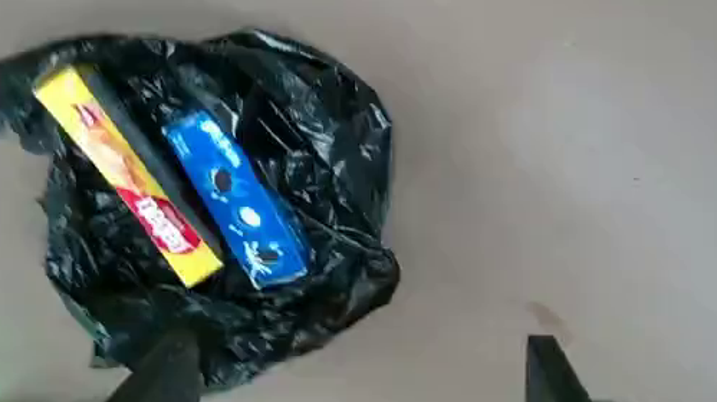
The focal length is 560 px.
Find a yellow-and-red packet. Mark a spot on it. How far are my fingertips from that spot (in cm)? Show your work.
Where the fingertips would meet: pixel (365, 343), depth ~ 15.6 cm
Yellow-and-red packet: pixel (65, 94), depth ~ 41.8 cm
Ahead = object depth - fingertip depth = 41.8 - 15.6 = 26.2 cm
Right of the fingertips ~ -24.0 cm
Down from the fingertips ~ -10.3 cm
Total distance = sqrt(ahead**2 + right**2 + down**2) = sqrt(26.2**2 + (-24.0)**2 + (-10.3)**2) = 37.0 cm
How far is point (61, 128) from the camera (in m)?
0.491
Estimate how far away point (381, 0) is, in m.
0.502
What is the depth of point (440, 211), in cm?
58.9
